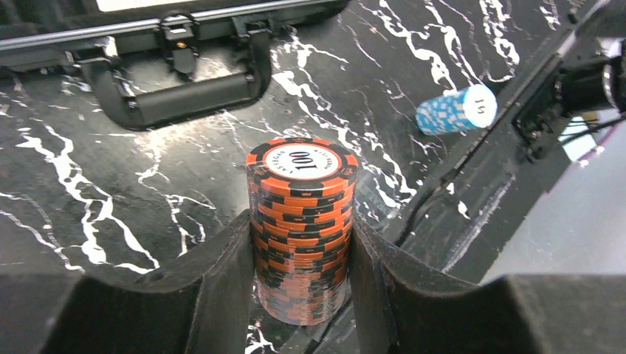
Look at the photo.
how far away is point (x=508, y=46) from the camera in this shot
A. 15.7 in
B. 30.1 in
A
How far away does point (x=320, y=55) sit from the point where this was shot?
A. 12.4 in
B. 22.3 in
A
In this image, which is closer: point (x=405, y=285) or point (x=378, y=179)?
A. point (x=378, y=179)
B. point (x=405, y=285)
B
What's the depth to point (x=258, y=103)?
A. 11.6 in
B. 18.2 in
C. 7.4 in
A
